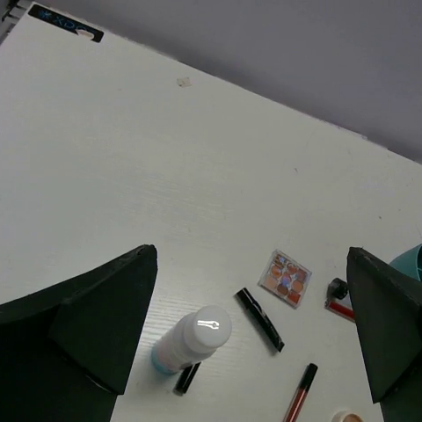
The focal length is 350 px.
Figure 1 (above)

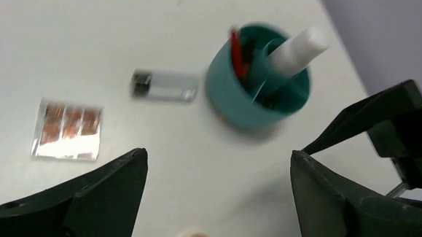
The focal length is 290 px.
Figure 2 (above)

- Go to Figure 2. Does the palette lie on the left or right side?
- left
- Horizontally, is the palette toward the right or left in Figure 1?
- right
